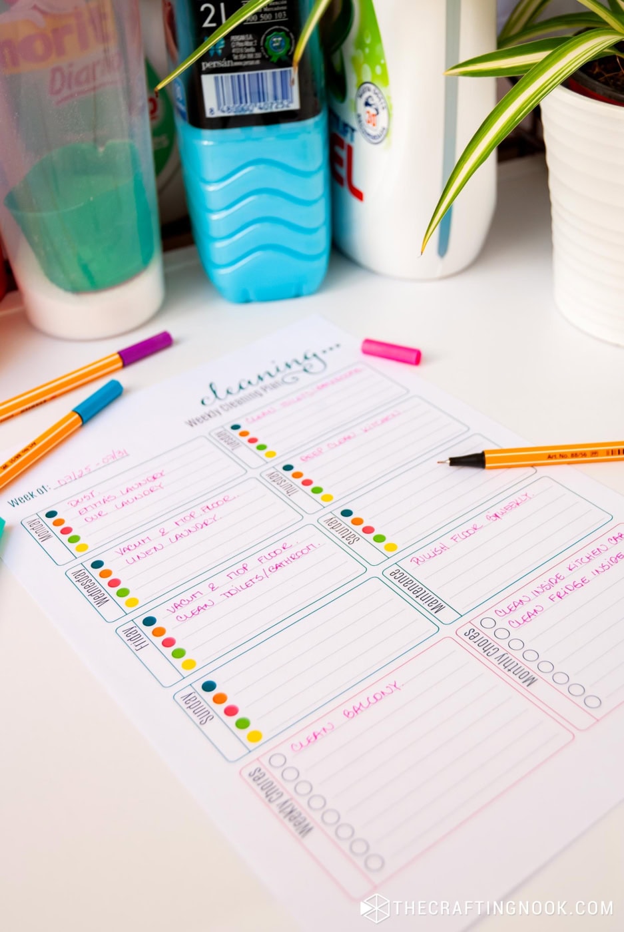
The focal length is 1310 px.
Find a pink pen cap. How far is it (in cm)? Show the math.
Position in the image: (391, 351)
Opposite edges: (362, 345), (421, 357)
Span in the image = √((421 − 362)² + (357 − 345)²) = 60 px
Actual span ≈ 3.8 cm
Depth = focal length × actual span / span in the image = 1310 × 3.8 / 60 = 83.0 cm
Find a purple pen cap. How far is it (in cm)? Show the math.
Position in the image: (146, 347)
Opposite edges: (121, 359), (172, 337)
Span in the image = √((172 − 121)² + (359 − 337)²) = 56 px
Actual span ≈ 3.5 cm
Depth = focal length × actual span / span in the image = 1310 × 3.5 / 56 = 81.9 cm
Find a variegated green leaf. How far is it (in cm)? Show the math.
Position in the image: (519, 109)
Opposite edges: (423, 249), (594, 29)
Span in the image = √((594 − 423)² + (249 − 29)²) = 279 px
Actual span ≈ 15.4 cm
Depth = focal length × actual span / span in the image = 1310 × 15.4 / 279 = 72.3 cm
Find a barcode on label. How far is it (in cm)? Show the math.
Position in the image: (250, 92)
Opposite edges: (204, 95), (298, 88)
Span in the image = √((298 − 204)² + (95 − 88)²) = 94 px
Actual span ≈ 5.8 cm
Depth = focal length × actual span / span in the image = 1310 × 5.8 / 94 = 80.8 cm
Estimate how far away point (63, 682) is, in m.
0.650
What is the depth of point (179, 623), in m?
0.667
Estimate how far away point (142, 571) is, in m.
0.692
